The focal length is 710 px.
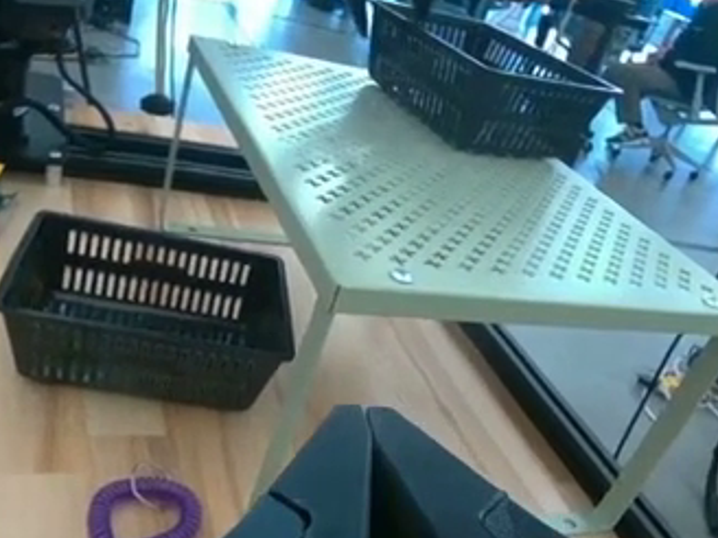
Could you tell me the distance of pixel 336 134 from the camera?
1.318 ft

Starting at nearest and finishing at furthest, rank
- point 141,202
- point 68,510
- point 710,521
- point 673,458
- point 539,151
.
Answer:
point 68,510, point 539,151, point 141,202, point 710,521, point 673,458

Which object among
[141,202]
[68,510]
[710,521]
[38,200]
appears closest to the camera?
[68,510]

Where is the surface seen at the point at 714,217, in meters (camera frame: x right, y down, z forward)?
(2.063, -0.291, 4.297)

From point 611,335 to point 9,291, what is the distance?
2593mm

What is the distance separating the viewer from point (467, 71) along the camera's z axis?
0.43 m

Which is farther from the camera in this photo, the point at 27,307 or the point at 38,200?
the point at 38,200

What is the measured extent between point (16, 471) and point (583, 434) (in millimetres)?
338

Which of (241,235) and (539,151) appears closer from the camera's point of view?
(539,151)

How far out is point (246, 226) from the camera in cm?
61.6

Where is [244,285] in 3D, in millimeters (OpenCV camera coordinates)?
(-76, 11, 462)

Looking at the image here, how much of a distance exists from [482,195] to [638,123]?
4.48 metres

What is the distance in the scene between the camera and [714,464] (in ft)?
6.33

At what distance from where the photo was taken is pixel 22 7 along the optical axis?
49.8 cm

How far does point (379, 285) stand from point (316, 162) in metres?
0.11

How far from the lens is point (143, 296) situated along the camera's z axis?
45.0 cm

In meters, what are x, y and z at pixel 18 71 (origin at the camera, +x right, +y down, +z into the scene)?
(-0.268, -0.156, 0.547)

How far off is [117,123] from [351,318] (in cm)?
32.7

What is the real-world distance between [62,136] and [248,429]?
339mm

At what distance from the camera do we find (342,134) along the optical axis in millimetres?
406

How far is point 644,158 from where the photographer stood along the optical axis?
487.9 cm

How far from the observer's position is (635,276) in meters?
0.35

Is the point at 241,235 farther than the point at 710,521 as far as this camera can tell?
No
